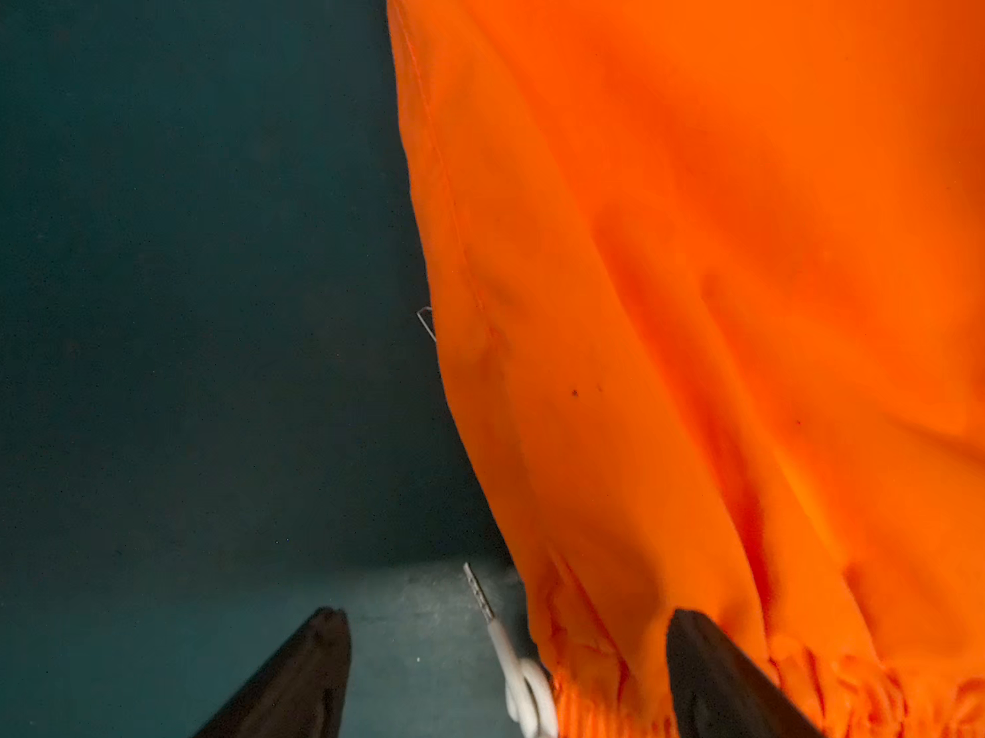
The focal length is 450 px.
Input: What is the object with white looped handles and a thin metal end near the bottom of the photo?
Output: It looks like a pair of scissors, partly cut off by the edge of the photo.
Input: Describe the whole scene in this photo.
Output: A bright orange piece of cloth with a gathered lower edge covers the right side of a dark green surface. A small white-and-metal tool lies beside its lower corner, and a thin pale thread sticks out from its left edge. Two dark gripper fingers reach in from the bottom.
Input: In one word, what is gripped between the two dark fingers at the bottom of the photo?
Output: Nothing
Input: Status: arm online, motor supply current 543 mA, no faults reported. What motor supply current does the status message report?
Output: The reported motor supply current is 543 mA.
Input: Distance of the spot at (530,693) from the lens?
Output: Approximately 13.6cm
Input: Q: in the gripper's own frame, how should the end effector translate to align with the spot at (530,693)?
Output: Right: 0.6cm, down: 5.2cm
